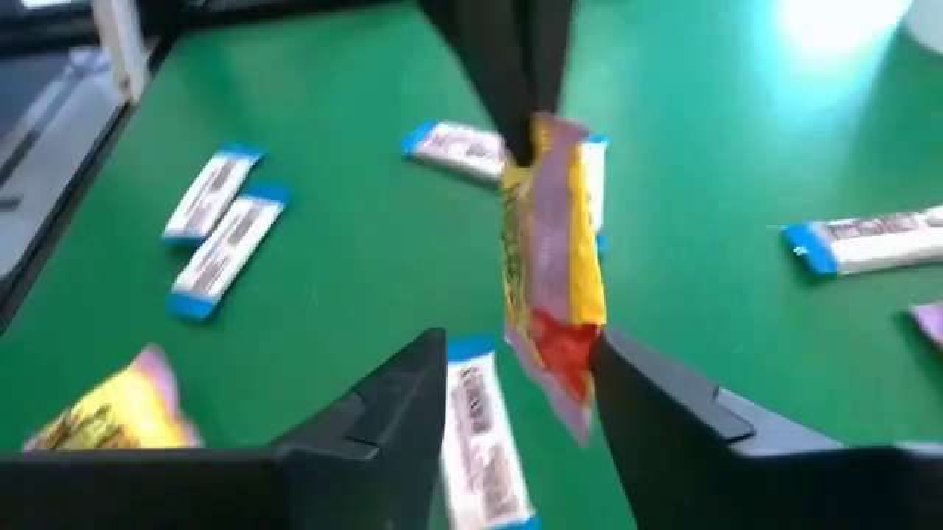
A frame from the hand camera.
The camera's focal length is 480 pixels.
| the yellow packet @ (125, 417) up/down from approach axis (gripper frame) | Down: 8 centimetres |
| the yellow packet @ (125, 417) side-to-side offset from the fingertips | Left: 17 centimetres |
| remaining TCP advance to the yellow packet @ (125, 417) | 8 centimetres |
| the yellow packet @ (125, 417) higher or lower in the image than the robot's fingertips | Lower |
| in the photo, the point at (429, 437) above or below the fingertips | Below |
